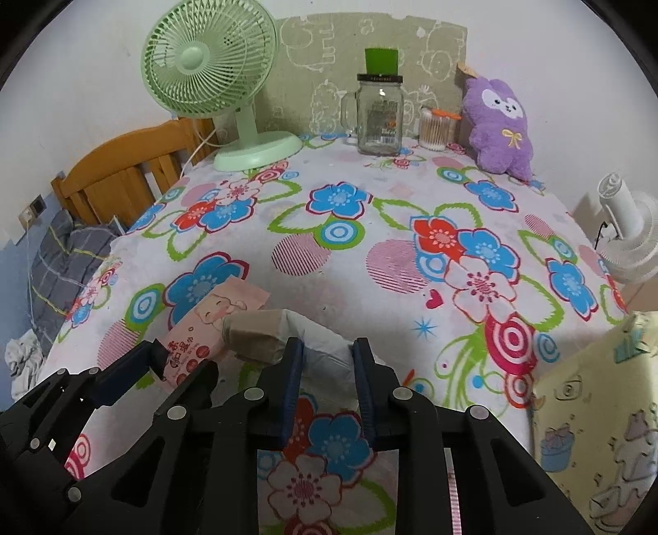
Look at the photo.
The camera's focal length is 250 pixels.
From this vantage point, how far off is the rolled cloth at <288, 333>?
It's 12.7 cm away.

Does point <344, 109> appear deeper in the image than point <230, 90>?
yep

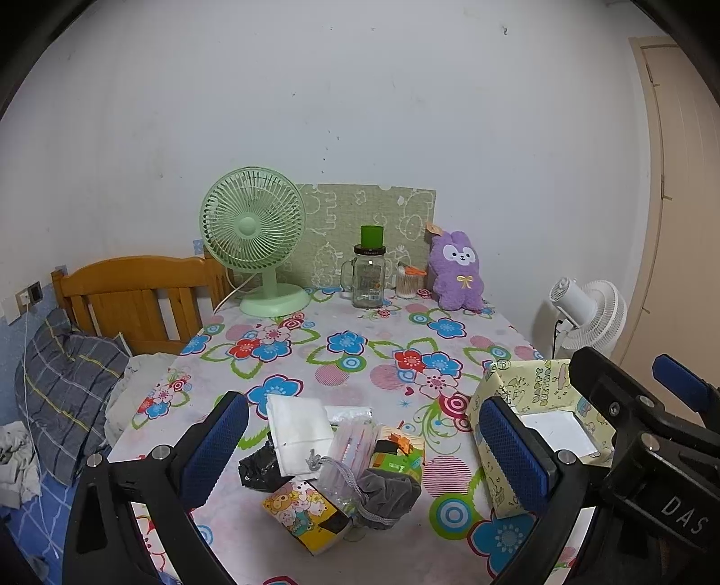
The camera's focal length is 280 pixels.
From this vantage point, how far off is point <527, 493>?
It's 6.2 cm away.

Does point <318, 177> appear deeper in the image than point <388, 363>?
yep

